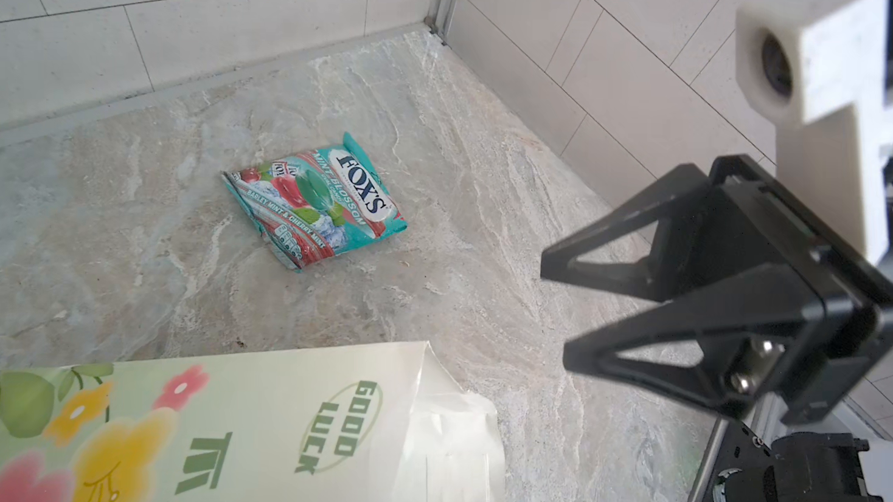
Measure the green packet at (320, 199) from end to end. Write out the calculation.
Physical size: about 14.0 cm
Opposite edges: (255, 224), (380, 177)
Size in pixels = sqrt((380 - 255)^2 + (224 - 177)^2) = 134 px
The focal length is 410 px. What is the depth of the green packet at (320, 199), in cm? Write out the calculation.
Depth = focal length * physical size / size in pixels = 410 * 14.0 / 134 = 42.8 cm
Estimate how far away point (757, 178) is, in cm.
17.8
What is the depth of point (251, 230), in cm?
41.7
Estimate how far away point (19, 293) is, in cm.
32.3
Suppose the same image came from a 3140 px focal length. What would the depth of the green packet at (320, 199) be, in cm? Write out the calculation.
Depth = focal length * physical size / size in pixels = 3140 * 14.0 / 134 = 328.1 cm
